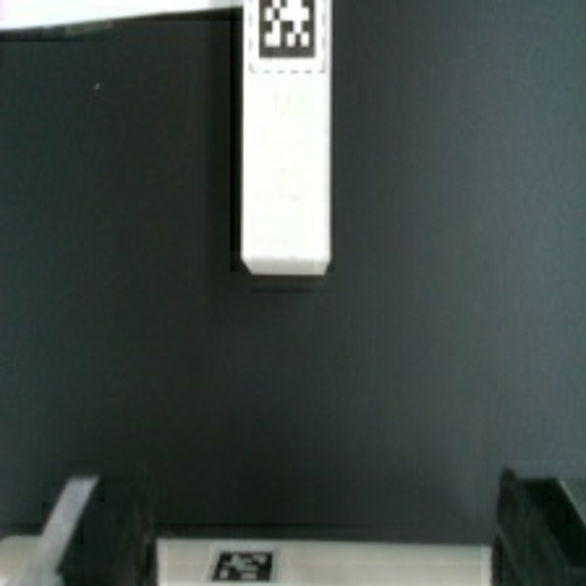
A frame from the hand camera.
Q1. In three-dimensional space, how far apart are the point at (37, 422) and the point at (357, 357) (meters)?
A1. 0.131m

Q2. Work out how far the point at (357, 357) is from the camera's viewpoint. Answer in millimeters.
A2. 169mm

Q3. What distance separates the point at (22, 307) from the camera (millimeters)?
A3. 170mm

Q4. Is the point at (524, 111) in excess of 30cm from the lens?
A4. no

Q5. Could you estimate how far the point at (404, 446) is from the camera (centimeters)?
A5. 16.8cm

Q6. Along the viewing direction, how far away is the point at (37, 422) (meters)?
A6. 0.168m

